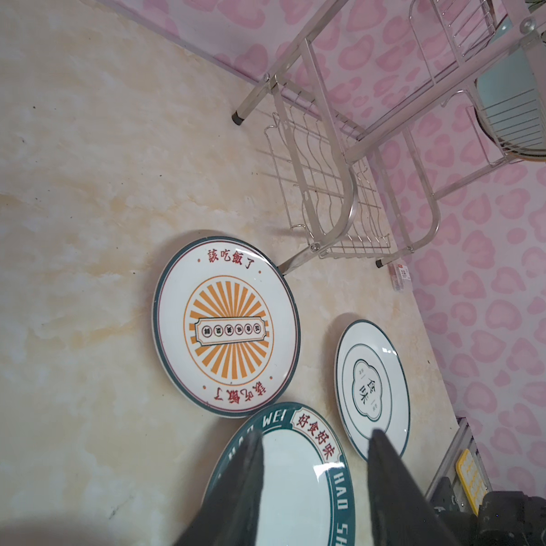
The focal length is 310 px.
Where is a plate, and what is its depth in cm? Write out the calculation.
Pixel: (226, 328)
Opposite edges: (193, 242), (258, 409)
Apparent size = √((258 - 193)² + (409 - 242)²) = 179 px
True size ≈ 17.4 cm
Distance from the camera = focal length · true size / apparent size = 310 · 17.4 / 179 = 30.1 cm
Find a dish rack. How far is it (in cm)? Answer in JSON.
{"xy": [314, 165], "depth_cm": 59.3}
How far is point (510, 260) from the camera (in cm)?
68.9
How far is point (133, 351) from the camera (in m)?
0.259
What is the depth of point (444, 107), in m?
0.748
